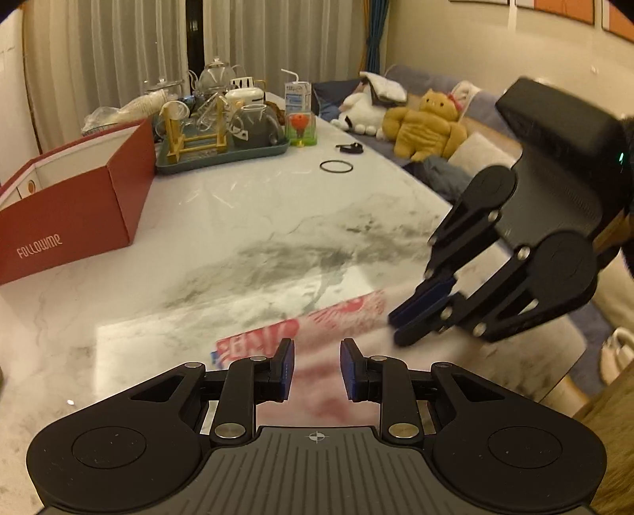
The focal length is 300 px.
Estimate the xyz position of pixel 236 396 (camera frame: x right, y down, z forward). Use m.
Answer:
(-0.022, 0.034, 0.074)

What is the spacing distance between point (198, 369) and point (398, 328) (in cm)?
17.0

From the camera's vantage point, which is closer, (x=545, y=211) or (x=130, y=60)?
(x=545, y=211)

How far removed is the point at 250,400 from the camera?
7.3 cm

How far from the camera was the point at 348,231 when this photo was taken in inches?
13.28

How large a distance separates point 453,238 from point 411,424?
0.18 meters

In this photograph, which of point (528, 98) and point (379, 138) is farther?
point (379, 138)

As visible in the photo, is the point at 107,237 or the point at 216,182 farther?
the point at 216,182

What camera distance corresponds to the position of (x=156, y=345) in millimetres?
213

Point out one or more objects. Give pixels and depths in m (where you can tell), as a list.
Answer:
- small wooden rack (197, 140): 0.564 m
- white marble table (246, 222): 0.344 m
- black ring (336, 166)
- dark band (350, 147)
- sofa (486, 109): 1.174 m
- green tray (222, 157): 0.471 m

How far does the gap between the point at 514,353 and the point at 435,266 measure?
12.2 centimetres

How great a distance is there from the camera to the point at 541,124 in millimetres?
102

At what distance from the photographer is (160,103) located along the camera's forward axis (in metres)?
0.56

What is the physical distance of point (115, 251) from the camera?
11.74 inches

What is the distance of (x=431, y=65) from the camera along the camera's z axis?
5.186 ft

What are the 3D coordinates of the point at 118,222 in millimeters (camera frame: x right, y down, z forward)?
(-227, -59, 279)

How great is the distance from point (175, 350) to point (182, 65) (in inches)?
87.47

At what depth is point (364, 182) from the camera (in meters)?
0.44
